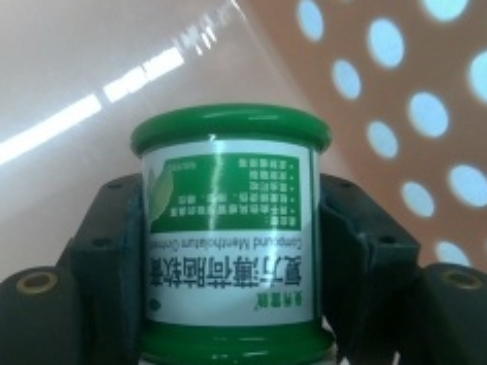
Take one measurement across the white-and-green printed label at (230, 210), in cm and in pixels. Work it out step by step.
True size ≈ 3.1 cm
Opposite edges: (230, 141), (230, 324)
Apparent size = 324 - 141 = 183 px
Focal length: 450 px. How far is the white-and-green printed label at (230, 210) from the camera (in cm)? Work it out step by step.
Distance from the camera = focal length · true size / apparent size = 450 · 3.1 / 183 = 7.6 cm
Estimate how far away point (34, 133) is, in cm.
11.0
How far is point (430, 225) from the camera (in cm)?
10.0
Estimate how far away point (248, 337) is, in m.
0.077
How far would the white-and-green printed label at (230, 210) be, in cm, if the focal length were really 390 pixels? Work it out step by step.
Distance from the camera = focal length · true size / apparent size = 390 · 3.1 / 183 = 6.6 cm
